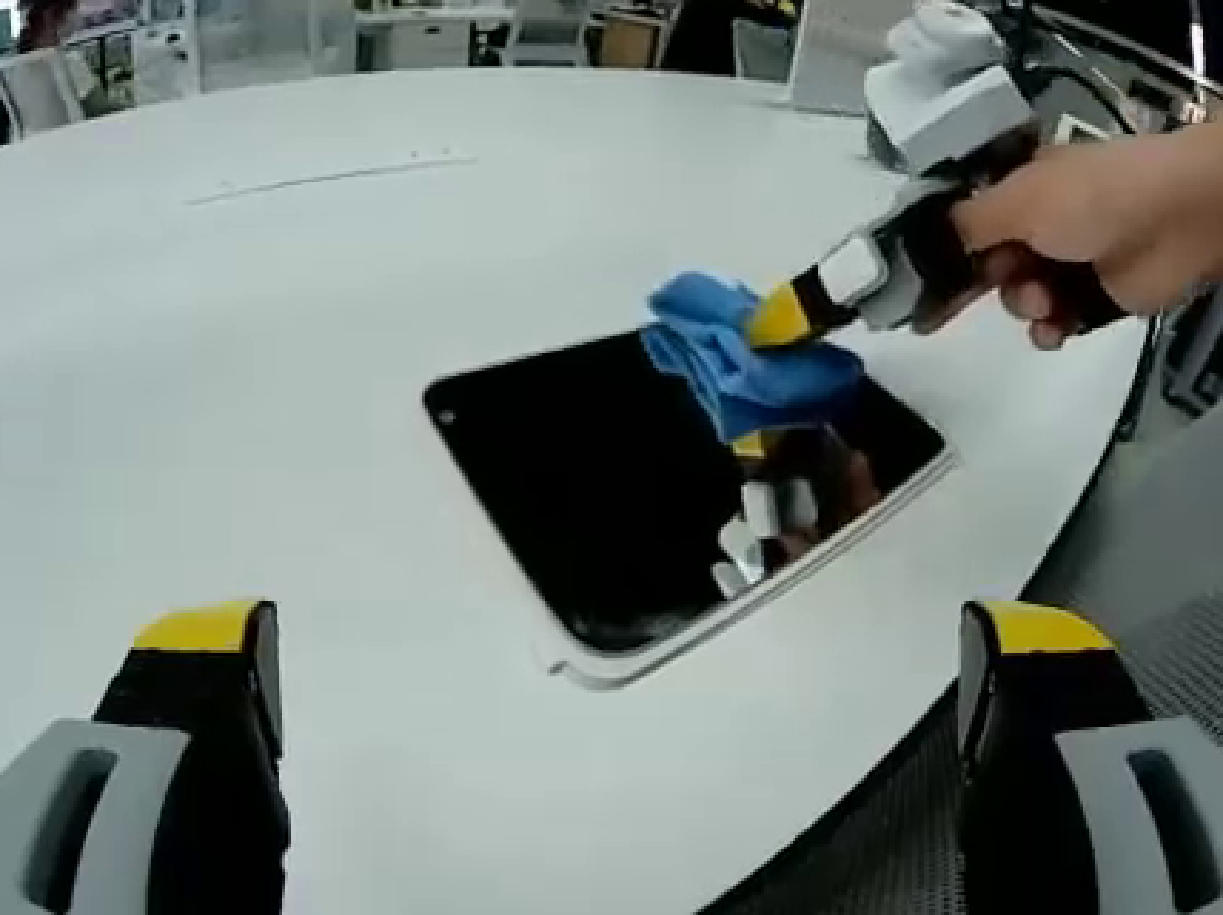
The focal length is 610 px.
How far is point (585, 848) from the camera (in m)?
0.139
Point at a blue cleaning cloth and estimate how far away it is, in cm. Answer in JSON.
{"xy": [751, 389], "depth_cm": 28.8}
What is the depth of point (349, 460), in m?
0.250
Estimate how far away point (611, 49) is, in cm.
336.1
